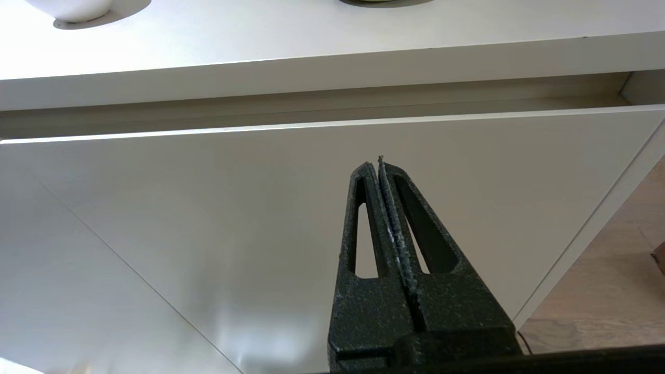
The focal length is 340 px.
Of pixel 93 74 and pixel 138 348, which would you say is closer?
pixel 93 74

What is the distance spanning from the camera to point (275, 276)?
467 millimetres

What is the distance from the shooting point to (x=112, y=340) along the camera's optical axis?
0.73 m

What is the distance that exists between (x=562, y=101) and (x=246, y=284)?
443mm

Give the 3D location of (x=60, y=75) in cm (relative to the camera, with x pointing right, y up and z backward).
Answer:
(-22.0, 9.2, -26.5)

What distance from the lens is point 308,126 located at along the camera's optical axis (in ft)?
0.89

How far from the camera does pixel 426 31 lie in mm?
258

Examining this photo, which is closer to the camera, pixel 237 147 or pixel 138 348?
pixel 237 147

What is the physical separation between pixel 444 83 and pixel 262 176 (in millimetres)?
183

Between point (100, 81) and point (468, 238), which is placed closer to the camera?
point (100, 81)

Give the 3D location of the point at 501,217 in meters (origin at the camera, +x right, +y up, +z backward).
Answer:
(0.173, -0.028, -0.346)

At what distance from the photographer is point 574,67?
0.823 ft

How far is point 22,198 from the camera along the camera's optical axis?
1.203 feet

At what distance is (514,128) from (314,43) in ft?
0.56

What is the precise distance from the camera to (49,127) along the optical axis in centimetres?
31.4

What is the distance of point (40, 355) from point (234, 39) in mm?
1035

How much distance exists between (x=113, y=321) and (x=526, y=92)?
2.543ft

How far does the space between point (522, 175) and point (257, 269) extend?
0.34 m

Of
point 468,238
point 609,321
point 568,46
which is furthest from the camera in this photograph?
point 609,321

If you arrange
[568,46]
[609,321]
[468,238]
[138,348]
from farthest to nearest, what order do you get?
[609,321], [138,348], [468,238], [568,46]

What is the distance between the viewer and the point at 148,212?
0.37 meters

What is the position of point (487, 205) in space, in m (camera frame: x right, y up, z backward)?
(0.152, -0.016, -0.333)

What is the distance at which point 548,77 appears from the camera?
0.27 meters
